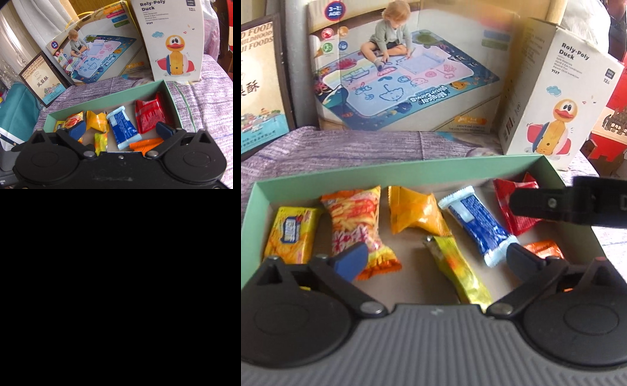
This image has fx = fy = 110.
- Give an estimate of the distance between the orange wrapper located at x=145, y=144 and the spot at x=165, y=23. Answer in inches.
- approximately 9.2 inches
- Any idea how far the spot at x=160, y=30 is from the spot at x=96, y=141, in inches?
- approximately 10.7 inches
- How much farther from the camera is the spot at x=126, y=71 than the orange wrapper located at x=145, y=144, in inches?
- approximately 6.9 inches
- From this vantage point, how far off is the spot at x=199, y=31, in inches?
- approximately 5.6 inches
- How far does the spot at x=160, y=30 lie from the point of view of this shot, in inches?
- approximately 6.9 inches
